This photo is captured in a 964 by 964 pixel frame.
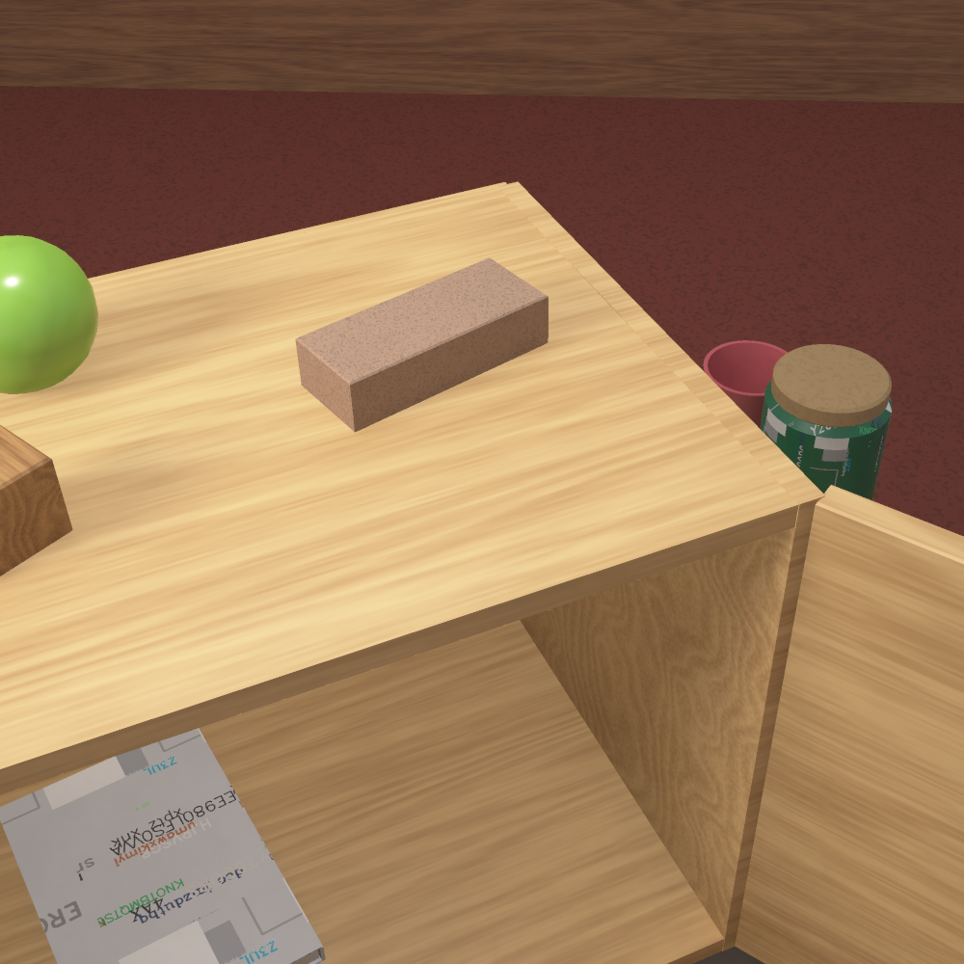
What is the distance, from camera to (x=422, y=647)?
1.555ft

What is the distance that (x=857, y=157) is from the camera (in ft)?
9.967

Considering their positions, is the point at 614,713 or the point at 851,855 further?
the point at 614,713

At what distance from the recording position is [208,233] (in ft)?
9.329

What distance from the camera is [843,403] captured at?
0.864m

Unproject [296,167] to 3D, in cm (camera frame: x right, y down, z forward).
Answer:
(-42.0, -71.2, 306.3)

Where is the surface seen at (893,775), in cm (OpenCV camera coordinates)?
(17.3, 12.4, 57.1)

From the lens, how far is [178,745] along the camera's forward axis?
79.8 cm

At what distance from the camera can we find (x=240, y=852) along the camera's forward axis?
741 millimetres

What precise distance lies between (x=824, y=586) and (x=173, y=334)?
305 mm

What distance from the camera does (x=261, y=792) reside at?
787 millimetres

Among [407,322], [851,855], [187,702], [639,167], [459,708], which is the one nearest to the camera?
[187,702]

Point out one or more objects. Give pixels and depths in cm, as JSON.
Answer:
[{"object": "book", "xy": [155, 865], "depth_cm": 73.6}]

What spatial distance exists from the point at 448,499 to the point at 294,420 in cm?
8.3

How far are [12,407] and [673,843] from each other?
0.415 m

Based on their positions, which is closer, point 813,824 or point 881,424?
point 813,824

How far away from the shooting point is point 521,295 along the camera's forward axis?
58.2cm

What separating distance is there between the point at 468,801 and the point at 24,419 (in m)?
0.351
